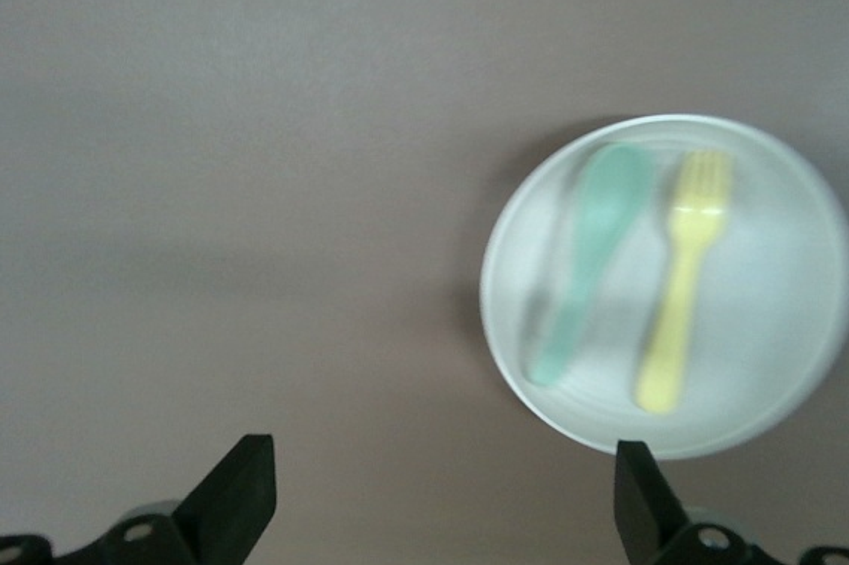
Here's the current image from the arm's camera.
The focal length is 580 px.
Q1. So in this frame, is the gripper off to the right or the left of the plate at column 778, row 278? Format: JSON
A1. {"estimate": "left"}

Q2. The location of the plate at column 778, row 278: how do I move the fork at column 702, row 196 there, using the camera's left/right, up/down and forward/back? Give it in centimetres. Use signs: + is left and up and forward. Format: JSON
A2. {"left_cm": -5.0, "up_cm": -4.6, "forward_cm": 1.6}

